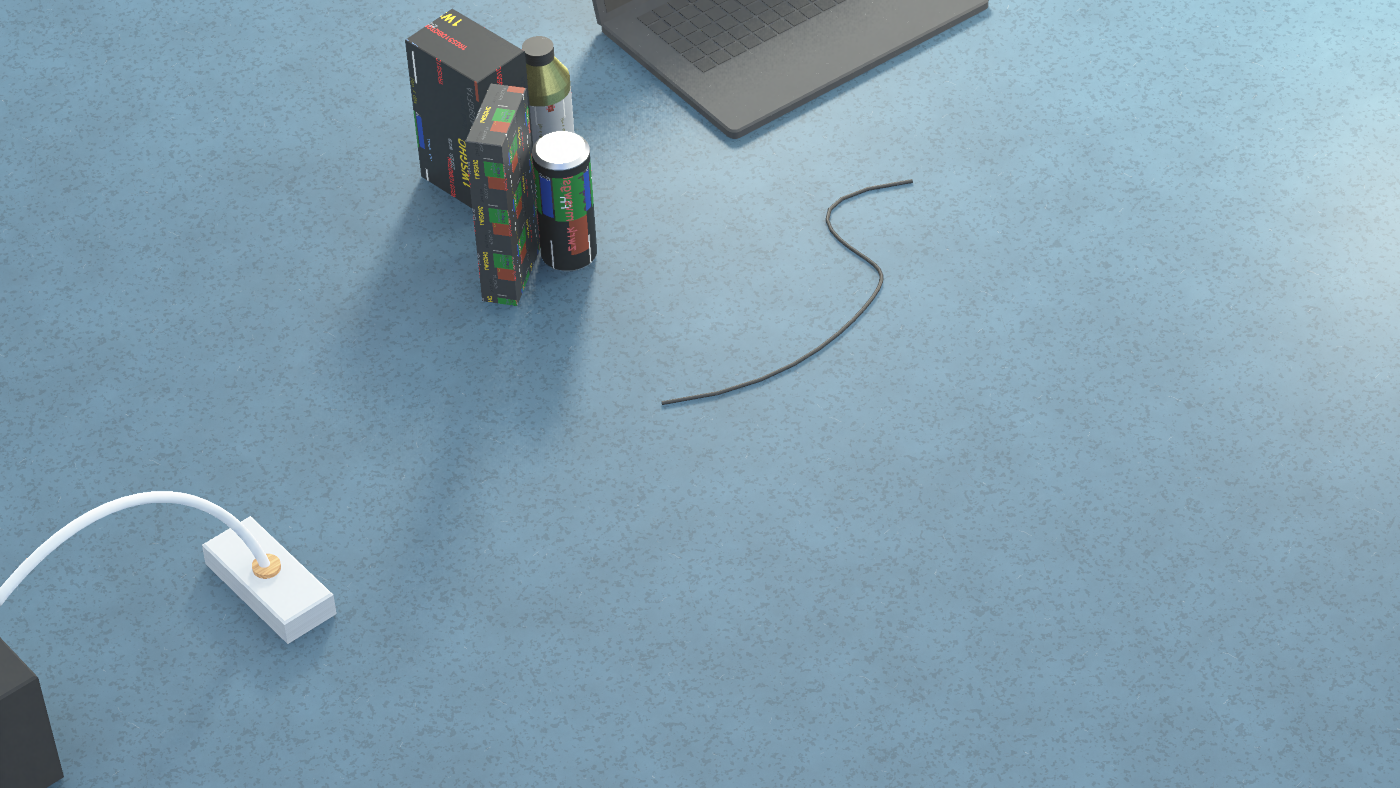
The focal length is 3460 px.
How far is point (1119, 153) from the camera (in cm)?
332.9
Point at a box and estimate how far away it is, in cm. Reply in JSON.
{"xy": [503, 194], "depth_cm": 310.8}
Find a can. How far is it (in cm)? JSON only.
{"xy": [564, 201], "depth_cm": 316.9}
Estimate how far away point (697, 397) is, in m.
3.109
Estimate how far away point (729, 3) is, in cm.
349.2
